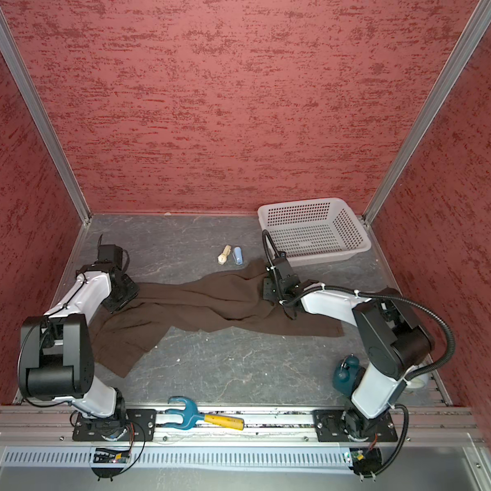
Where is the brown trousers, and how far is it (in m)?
(233, 298), 0.964 m
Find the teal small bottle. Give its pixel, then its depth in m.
(344, 377), 0.761 m
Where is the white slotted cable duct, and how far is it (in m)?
(242, 458), 0.715 m
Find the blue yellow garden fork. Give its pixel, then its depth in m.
(190, 411), 0.770 m
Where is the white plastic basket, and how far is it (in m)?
(310, 232), 1.179 m
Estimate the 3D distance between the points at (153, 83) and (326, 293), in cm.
74.0
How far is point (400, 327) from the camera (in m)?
0.521
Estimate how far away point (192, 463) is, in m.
0.710
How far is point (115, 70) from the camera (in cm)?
83.1
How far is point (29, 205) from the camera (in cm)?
90.0
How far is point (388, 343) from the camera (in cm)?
48.4
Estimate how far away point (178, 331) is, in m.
0.912
